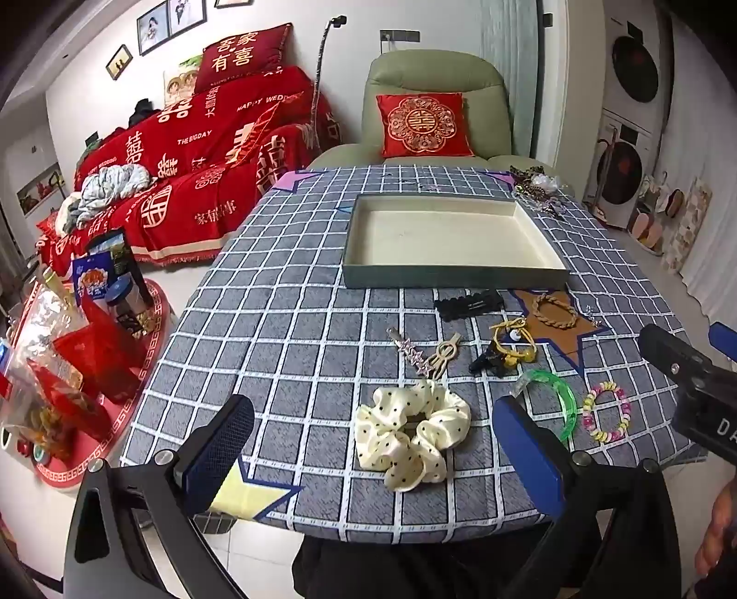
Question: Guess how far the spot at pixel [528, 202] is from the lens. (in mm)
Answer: 526 mm

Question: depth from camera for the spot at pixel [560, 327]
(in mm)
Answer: 277 mm

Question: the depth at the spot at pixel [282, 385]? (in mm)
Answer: 251 mm

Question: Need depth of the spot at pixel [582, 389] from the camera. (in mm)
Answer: 217 mm

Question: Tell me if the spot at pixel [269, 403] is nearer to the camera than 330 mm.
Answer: yep

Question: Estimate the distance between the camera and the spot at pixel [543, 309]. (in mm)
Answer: 300 mm

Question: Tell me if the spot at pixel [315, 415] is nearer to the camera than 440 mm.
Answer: yep

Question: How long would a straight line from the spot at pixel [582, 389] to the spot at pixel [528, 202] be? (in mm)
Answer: 452 mm

